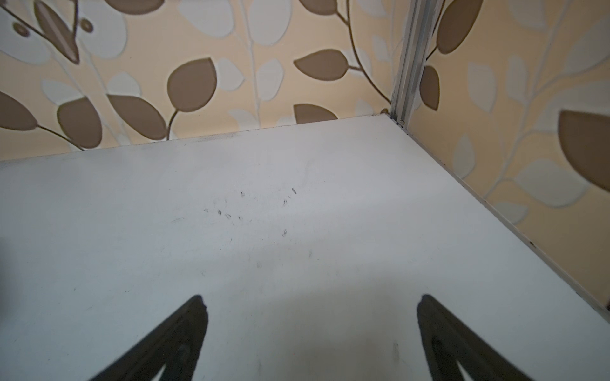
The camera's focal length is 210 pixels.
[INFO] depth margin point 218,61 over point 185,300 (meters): 0.20
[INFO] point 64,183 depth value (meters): 0.33
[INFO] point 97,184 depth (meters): 0.33
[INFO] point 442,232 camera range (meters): 0.23
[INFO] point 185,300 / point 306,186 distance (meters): 0.18
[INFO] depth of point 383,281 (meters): 0.20
